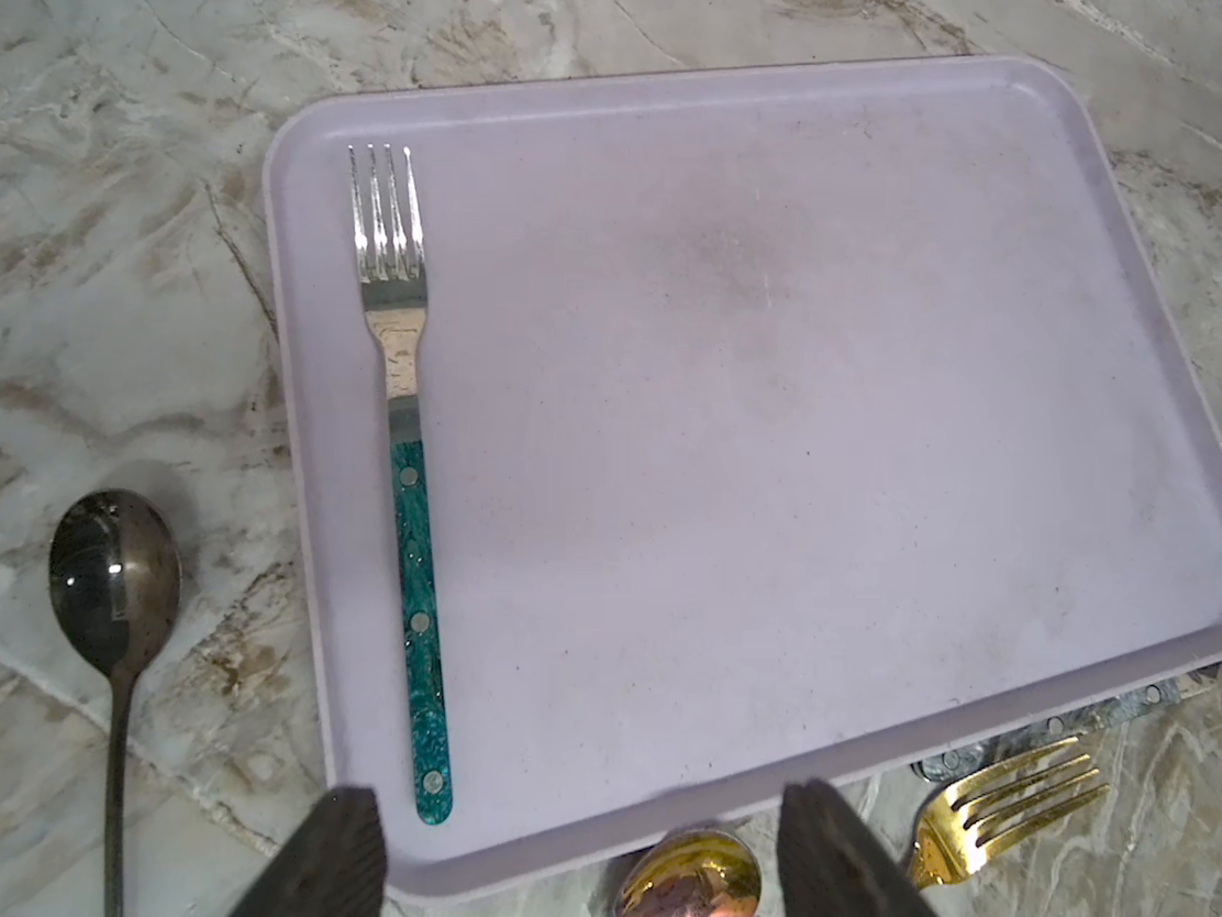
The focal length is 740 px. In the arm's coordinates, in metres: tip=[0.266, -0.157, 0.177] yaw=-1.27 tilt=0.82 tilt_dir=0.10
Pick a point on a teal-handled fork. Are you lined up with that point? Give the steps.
Teal-handled fork: at (385, 190)
Where the gripper would land, going straight down: (490, 724)
Error right in the picture: about -0.050 m
Error up in the picture: about 0.181 m
Picture right, in the arm's axes = (cos(yaw), sin(yaw)) = (cos(-1.27), sin(-1.27)) = (0.296, -0.955)
Picture up, in the arm's axes = (-sin(yaw), cos(yaw)) = (0.955, 0.296)
Move = error right * picture right + error up * picture up = -0.050 * (0.296, -0.955) + 0.181 * (0.955, 0.296) = (0.158, 0.101) m
Goal = tip + move = (0.266, -0.157) + (0.158, 0.101) = (0.424, -0.056) m
Distance to move = sqrt(0.158^2 + 0.101^2) = 0.188 m
Lined up (within 0.02 m)? 0.188 >= 0.02, so no
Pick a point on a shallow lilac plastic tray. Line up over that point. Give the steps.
Shallow lilac plastic tray: at (839, 506)
Where the gripper would land, going straight down: (490, 724)
Error right in the picture: about 0.132 m
Error up in the picture: about 0.072 m
Picture right, in the arm's axes = (cos(yaw), sin(yaw)) = (cos(-1.27), sin(-1.27)) = (0.296, -0.955)
Picture up, in the arm's axes = (-sin(yaw), cos(yaw)) = (0.955, 0.296)
Move = error right * picture right + error up * picture up = 0.132 * (0.296, -0.955) + 0.072 * (0.955, 0.296) = (0.108, -0.105) m
Goal = tip + move = (0.266, -0.157) + (0.108, -0.105) = (0.374, -0.262) m
Distance to move = sqrt(0.108^2 + (-0.105)^2) = 0.151 m
Lined up already (within 0.02 m)? 0.151 >= 0.02, so no
